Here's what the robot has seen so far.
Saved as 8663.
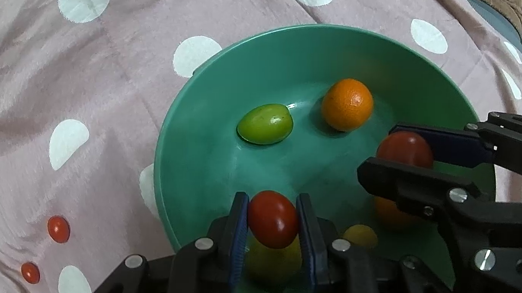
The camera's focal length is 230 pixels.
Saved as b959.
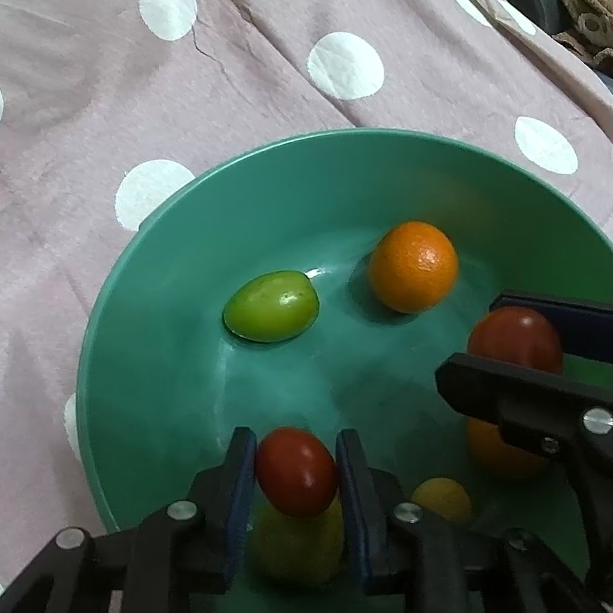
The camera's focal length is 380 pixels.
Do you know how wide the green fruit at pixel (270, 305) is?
roughly 3.3 centimeters
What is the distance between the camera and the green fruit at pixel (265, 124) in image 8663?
18.5 centimeters from the camera.
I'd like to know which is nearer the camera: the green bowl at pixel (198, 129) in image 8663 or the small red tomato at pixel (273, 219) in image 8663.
The nearer one is the small red tomato.
